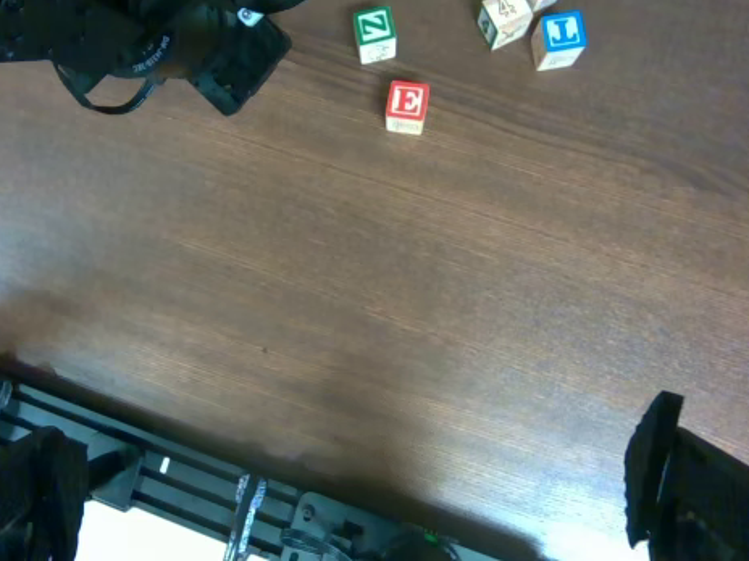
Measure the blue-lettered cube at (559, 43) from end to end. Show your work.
Actual size ~ 4.0 cm
Edges: (555, 13), (562, 66)
Apparent size = sqrt((562 - 555)**2 + (66 - 13)**2) = 53 px
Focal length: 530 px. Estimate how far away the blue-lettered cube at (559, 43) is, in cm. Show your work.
Depth = focal length * actual size / apparent size = 530 * 4.0 / 53 = 40.0 cm
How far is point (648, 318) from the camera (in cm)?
40.5
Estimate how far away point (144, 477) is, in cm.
42.0
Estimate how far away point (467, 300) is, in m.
0.421
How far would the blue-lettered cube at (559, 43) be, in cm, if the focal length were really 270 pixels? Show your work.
Depth = focal length * actual size / apparent size = 270 * 4.0 / 53 = 20.4 cm
